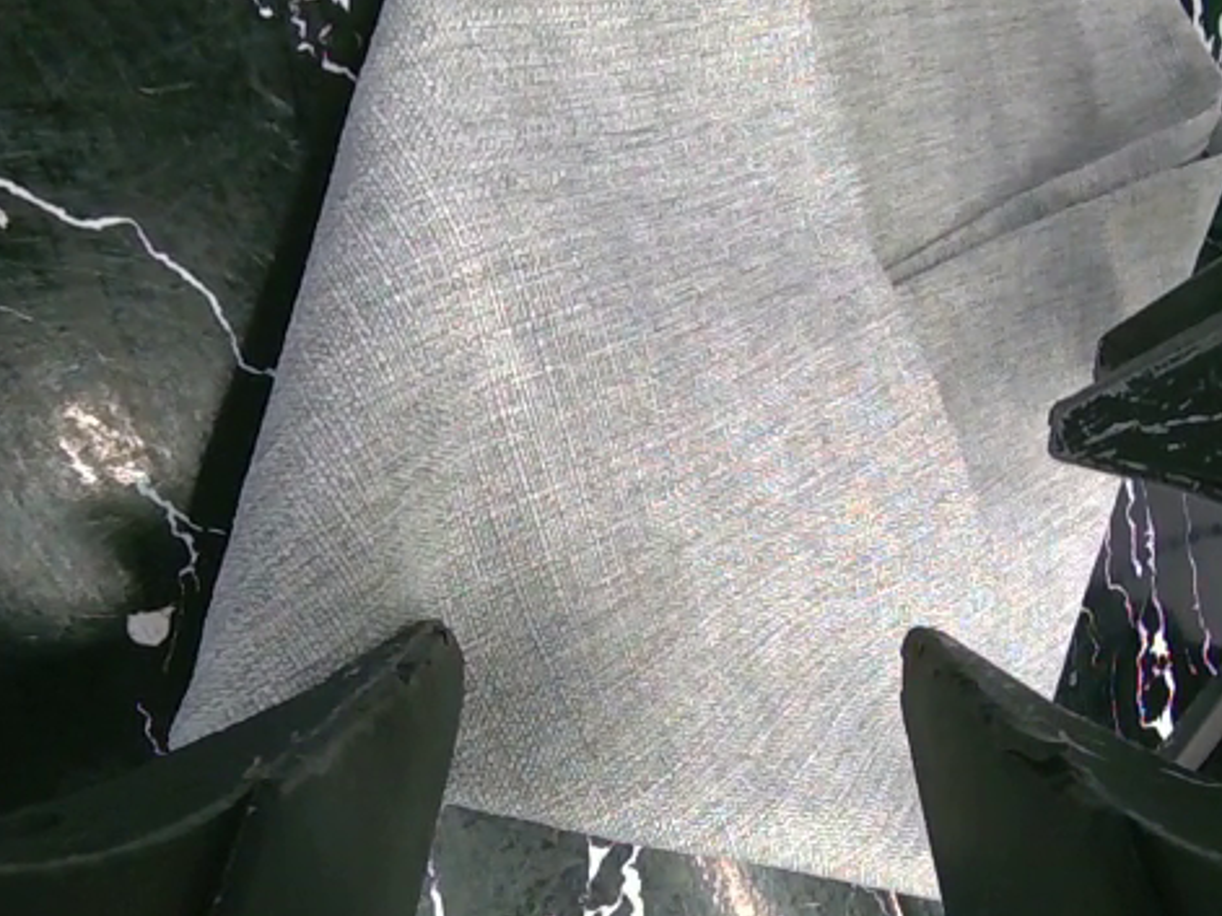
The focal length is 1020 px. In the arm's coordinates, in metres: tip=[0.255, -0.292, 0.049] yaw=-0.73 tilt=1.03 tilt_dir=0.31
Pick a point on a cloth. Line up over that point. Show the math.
Cloth: pixel (745, 203)
Spot straight below the gripper: (598, 636)
Gap right in the picture ≈ 0.040 m
Gap up in the picture ≈ 0.080 m
Picture right, in the arm's axes = (cos(yaw), sin(yaw)) = (cos(-0.73), sin(-0.73)) = (0.745, -0.667)
Picture up, in the arm's axes = (-sin(yaw), cos(yaw)) = (0.667, 0.745)
Move = gap right × picture right + gap up × picture up = 0.040 × (0.745, -0.667) + 0.080 × (0.667, 0.745) = (0.083, 0.033) m
Target = tip + move = (0.255, -0.292) + (0.083, 0.033) = (0.338, -0.259) m
Length of the move = √(0.083² + 0.033²) = 0.089 m
Already lined up (within 0.02 m)? 0.089 ≥ 0.02, so no
